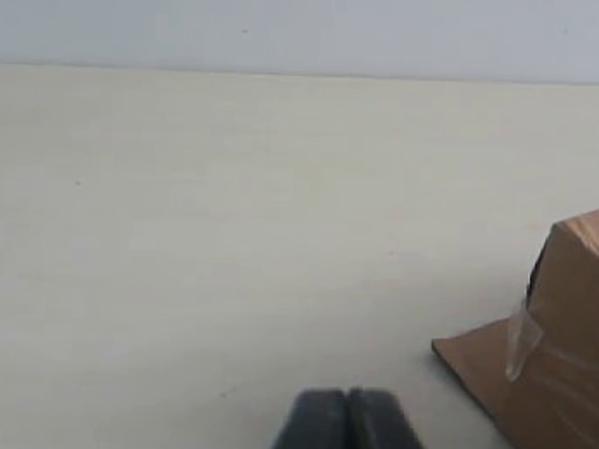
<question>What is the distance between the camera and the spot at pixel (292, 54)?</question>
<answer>Somewhere near 666 millimetres.</answer>
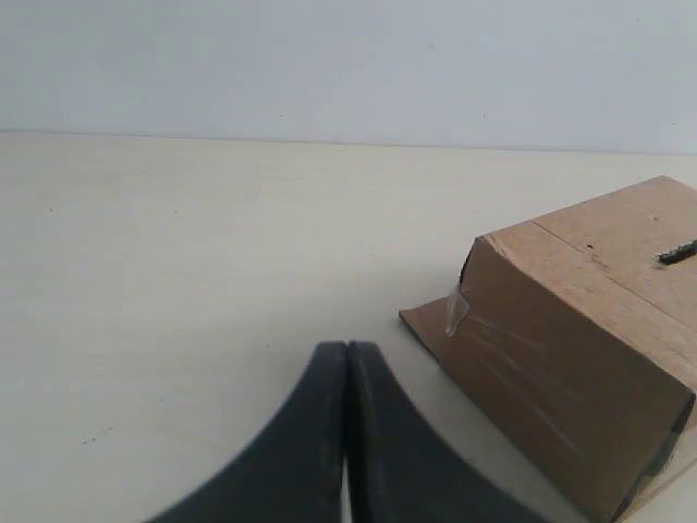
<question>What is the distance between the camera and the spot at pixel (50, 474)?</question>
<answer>Somewhere near 287 millimetres.</answer>
